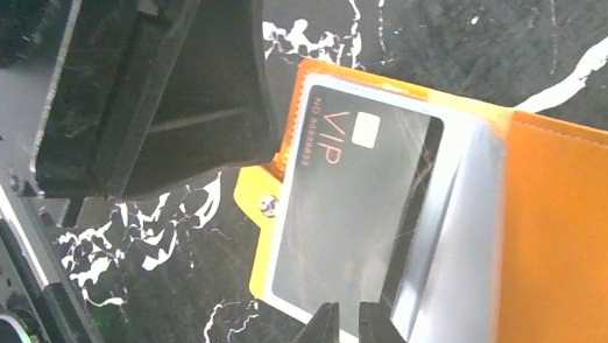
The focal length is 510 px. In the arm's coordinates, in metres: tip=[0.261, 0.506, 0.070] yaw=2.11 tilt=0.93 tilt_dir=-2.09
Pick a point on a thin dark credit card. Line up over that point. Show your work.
Thin dark credit card: pixel (369, 142)
Spot straight below the gripper: (402, 293)
Offset right in the picture ≈ -0.011 m
Offset up in the picture ≈ 0.052 m
Picture right, in the arm's axes = (cos(yaw), sin(yaw)) = (cos(2.11), sin(2.11)) = (-0.513, 0.858)
Picture up, in the arm's axes = (-sin(yaw), cos(yaw)) = (-0.858, -0.513)
Move = offset right × picture right + offset up × picture up = -0.011 × (-0.513, 0.858) + 0.052 × (-0.858, -0.513) = (-0.039, -0.036) m
Target = tip + move = (0.261, 0.506) + (-0.039, -0.036) = (0.222, 0.470) m
Distance to move = √((-0.039)² + (-0.036)²) = 0.053 m
Already lined up (within 0.02 m)? 0.053 ≥ 0.02, so no
